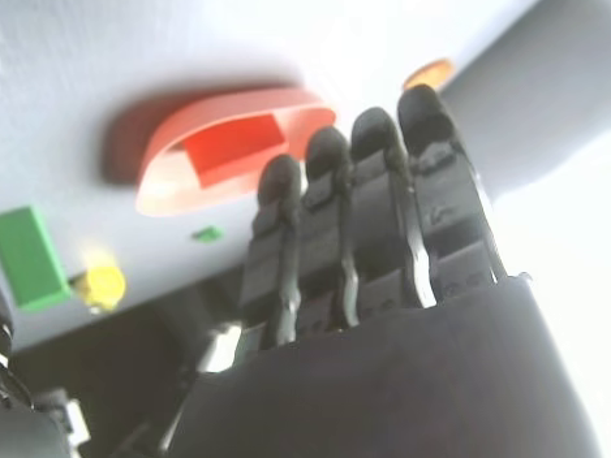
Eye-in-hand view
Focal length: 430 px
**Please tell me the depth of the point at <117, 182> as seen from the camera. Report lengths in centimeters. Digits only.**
29.8

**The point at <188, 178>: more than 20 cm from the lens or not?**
Yes

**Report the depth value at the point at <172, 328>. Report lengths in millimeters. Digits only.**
823

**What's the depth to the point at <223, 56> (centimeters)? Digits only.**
22.0

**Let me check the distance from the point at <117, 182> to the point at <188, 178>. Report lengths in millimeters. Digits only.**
50

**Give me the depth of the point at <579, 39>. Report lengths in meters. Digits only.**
0.322

